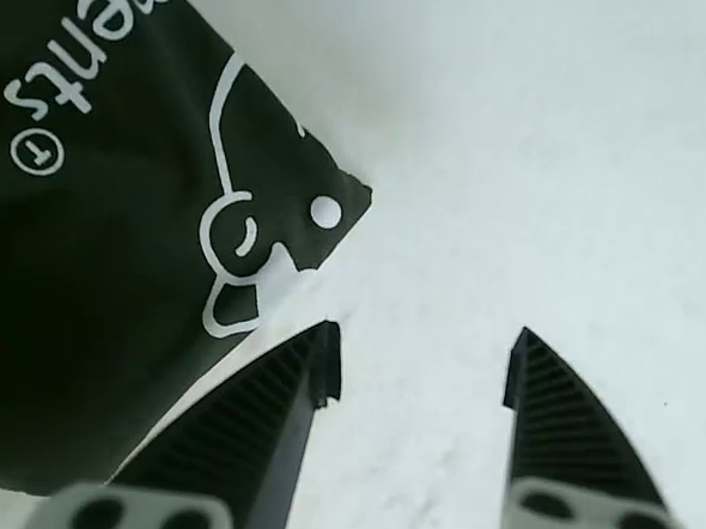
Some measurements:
How far back from the lens is the spot at (600, 417)?
Answer:
Approx. 9.7 cm
How far back from the lens is the spot at (321, 19)?
Answer:
Approx. 18.2 cm
How far back from the lens is the spot at (687, 389)?
Answer:
Approx. 22.3 cm
How far back from the lens is the spot at (524, 123)?
Answer:
Approx. 19.9 cm
How far back from the lens is the spot at (402, 295)?
Answer:
Approx. 19.6 cm
